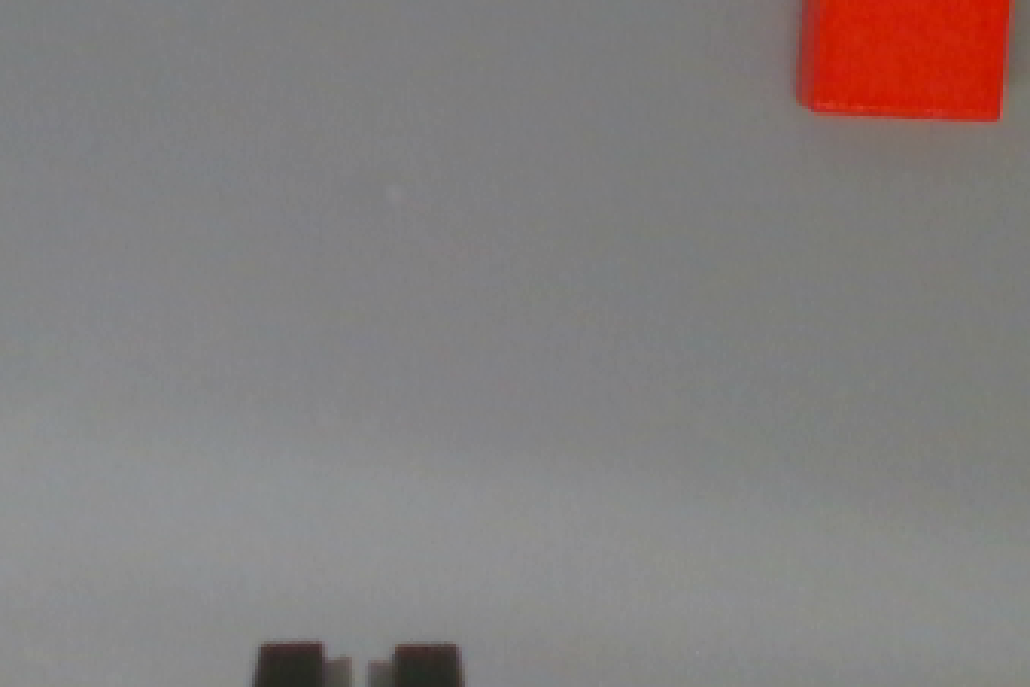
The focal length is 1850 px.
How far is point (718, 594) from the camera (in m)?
0.47
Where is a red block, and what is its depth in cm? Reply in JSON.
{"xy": [903, 4], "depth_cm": 44.5}
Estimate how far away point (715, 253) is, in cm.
46.8
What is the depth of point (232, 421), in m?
0.47
